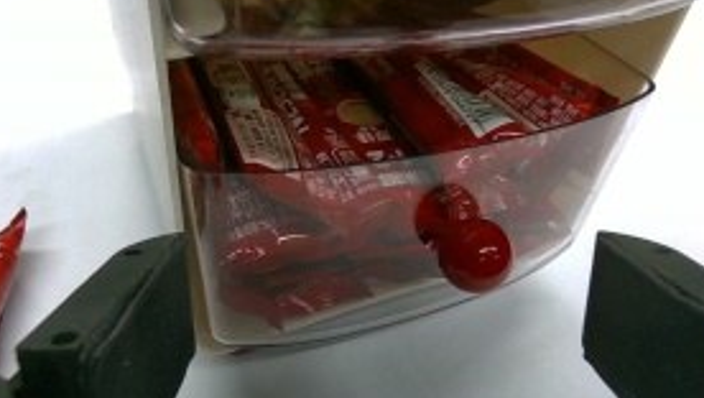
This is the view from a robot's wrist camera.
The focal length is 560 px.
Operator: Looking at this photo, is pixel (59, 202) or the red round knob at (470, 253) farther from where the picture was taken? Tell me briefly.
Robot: Farther: pixel (59, 202)
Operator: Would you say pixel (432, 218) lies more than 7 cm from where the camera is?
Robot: yes
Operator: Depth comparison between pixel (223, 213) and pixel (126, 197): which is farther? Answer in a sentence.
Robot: My answer is pixel (126, 197).
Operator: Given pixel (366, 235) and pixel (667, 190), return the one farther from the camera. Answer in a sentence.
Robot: Pixel (667, 190) is further.
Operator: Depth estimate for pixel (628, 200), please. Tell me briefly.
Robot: 24.1 cm or so.
